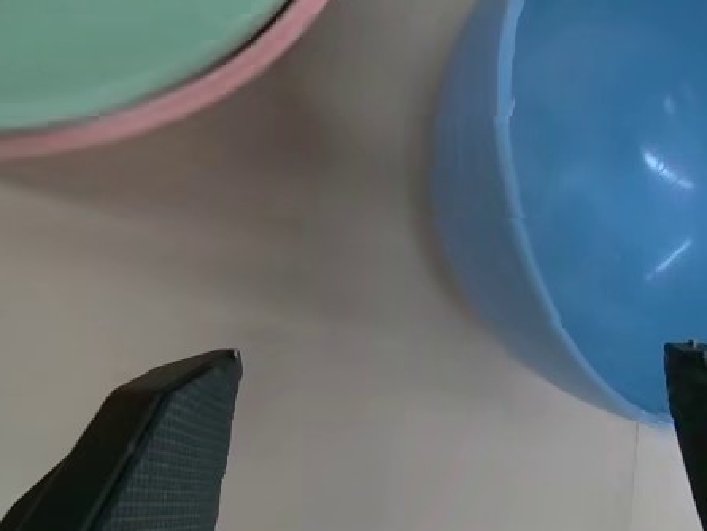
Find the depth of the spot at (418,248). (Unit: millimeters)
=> 175 millimeters
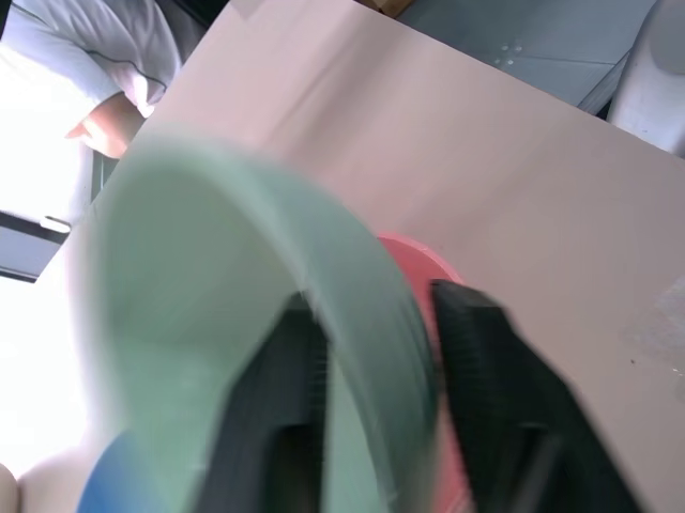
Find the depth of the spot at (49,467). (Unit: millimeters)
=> 437 millimeters
